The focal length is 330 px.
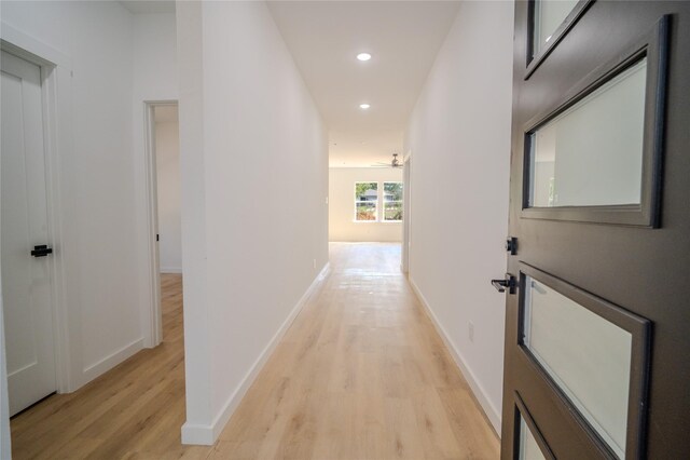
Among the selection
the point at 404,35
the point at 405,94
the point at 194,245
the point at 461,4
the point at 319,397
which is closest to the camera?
the point at 194,245

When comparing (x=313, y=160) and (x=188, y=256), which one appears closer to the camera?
(x=188, y=256)

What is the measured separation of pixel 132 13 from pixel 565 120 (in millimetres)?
3295

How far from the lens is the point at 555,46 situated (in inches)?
31.8

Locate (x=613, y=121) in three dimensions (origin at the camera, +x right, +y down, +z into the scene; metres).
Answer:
(0.53, -0.21, 0.65)

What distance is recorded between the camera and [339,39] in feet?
10.1

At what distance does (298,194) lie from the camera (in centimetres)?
395

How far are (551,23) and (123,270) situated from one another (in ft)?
10.1

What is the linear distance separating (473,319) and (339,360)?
3.63 feet

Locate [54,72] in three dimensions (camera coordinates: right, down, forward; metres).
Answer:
(-1.84, -0.99, 2.10)

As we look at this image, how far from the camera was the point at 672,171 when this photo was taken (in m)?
0.49

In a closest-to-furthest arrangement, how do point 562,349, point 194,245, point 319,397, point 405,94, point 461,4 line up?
point 562,349 < point 194,245 < point 319,397 < point 461,4 < point 405,94

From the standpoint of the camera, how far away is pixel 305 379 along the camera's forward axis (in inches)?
91.8

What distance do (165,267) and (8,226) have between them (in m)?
4.68

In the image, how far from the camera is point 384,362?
8.54 ft

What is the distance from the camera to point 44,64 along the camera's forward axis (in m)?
2.06

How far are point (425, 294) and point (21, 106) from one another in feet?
12.6

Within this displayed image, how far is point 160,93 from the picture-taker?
8.93 ft

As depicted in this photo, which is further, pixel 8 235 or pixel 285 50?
pixel 285 50

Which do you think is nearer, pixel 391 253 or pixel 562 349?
pixel 562 349

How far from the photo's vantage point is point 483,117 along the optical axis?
6.53 feet

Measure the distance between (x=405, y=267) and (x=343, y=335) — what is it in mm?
3548

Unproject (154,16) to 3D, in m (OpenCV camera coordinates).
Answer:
(-1.55, -1.74, 2.70)
